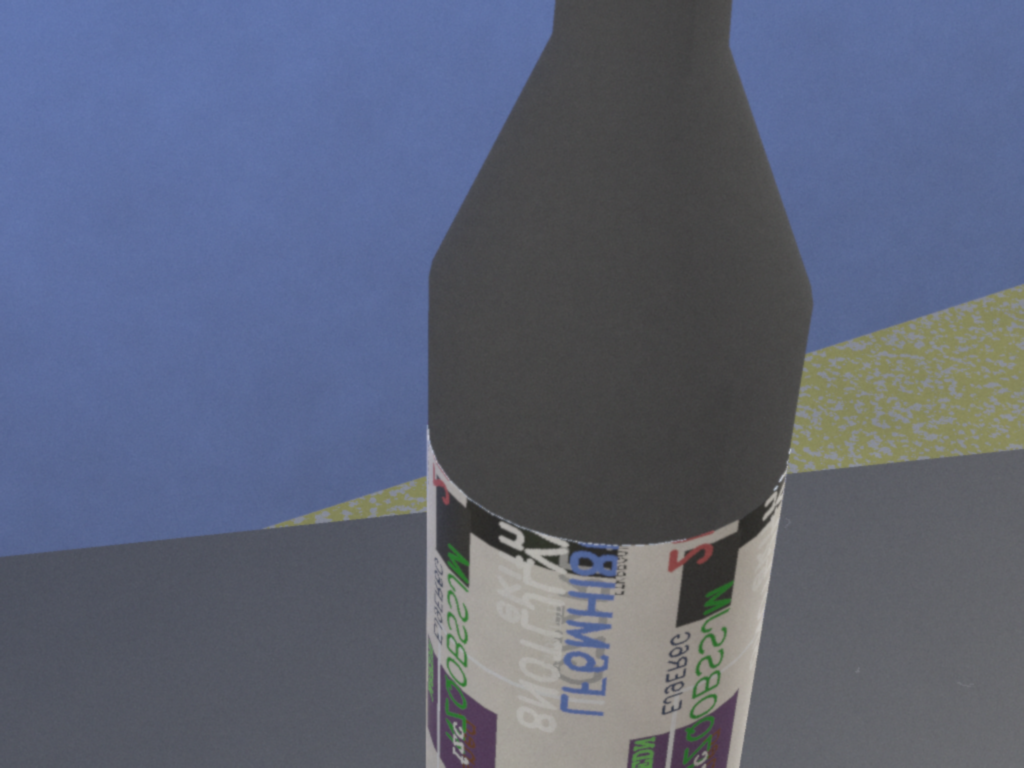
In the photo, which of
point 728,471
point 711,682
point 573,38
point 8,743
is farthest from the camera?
point 8,743

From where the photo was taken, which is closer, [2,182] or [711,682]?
[711,682]

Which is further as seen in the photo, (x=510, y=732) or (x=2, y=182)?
(x=2, y=182)

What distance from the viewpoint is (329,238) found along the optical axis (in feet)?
2.794

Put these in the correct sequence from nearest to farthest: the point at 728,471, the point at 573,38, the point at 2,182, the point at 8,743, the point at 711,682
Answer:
the point at 573,38
the point at 728,471
the point at 711,682
the point at 8,743
the point at 2,182

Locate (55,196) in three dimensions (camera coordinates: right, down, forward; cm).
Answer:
(-20.8, -8.6, 76.2)

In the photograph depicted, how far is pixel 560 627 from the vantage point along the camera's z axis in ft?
1.096

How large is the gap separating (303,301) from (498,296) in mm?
570

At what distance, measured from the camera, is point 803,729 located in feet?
1.593

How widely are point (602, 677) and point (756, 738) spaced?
15.7cm

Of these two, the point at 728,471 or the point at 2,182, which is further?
the point at 2,182

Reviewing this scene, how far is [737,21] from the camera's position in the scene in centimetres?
91.4

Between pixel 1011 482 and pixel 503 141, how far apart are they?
1.104 ft

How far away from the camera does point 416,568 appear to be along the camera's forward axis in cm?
53.7

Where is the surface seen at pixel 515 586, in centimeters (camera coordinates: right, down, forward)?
(0.1, 4.0, 33.3)

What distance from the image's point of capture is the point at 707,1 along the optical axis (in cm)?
28.4

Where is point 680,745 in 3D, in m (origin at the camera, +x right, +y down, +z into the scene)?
(0.036, 0.078, 0.358)

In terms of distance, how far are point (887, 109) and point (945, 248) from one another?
139 mm

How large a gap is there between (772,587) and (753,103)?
1.564 feet

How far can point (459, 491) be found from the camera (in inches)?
13.09

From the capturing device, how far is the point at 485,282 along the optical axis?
1.009 ft

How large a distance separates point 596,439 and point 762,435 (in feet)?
0.115

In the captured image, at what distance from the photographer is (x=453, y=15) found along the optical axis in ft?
2.687
